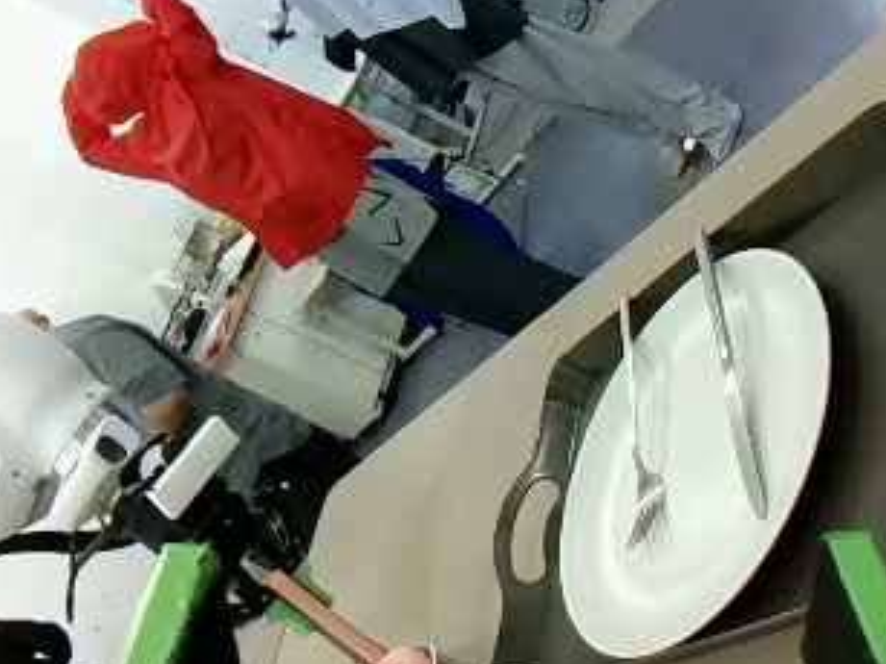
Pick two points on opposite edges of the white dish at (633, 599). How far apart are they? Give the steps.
Real size ≈ 25.4 cm
Edge pixels: (598, 650), (793, 260)
Size in pixels = √((793 − 598)² + (650 − 260)²) = 436 px
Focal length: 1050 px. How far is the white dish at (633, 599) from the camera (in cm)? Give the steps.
Depth = focal length × real size ÷ size in pixels = 1050 × 25.4 ÷ 436 = 61.2 cm
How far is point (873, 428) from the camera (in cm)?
49.6
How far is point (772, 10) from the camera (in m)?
2.977
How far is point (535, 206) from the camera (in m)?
4.048
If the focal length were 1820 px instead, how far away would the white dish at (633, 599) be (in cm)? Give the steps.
Depth = focal length × real size ÷ size in pixels = 1820 × 25.4 ÷ 436 = 106.0 cm
